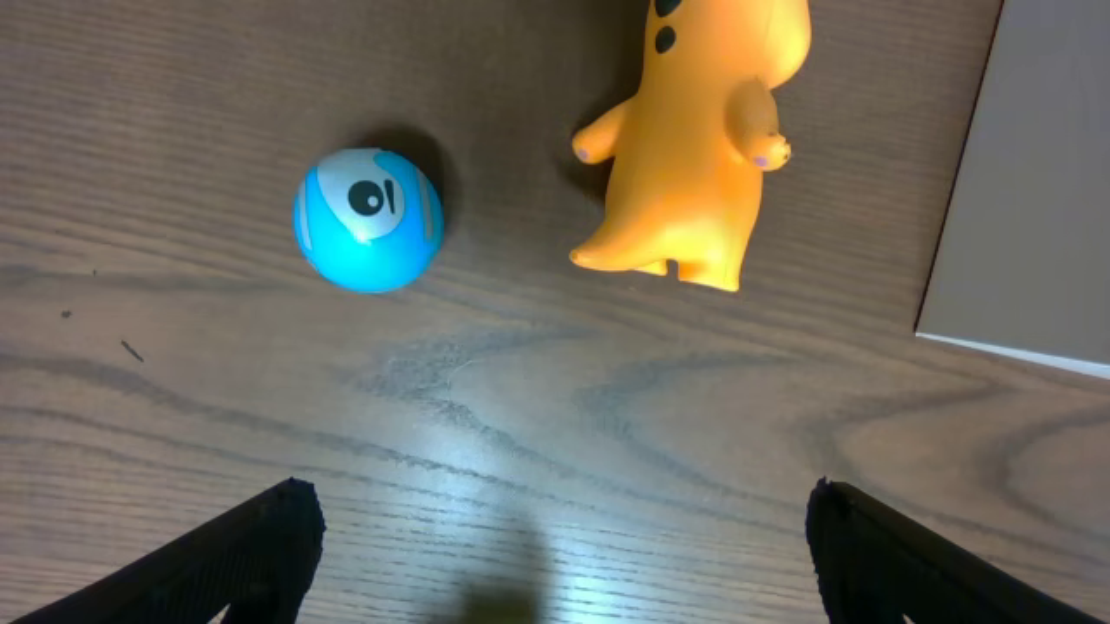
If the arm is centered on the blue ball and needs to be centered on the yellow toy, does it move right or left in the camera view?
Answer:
Right
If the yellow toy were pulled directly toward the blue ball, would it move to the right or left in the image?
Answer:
Left
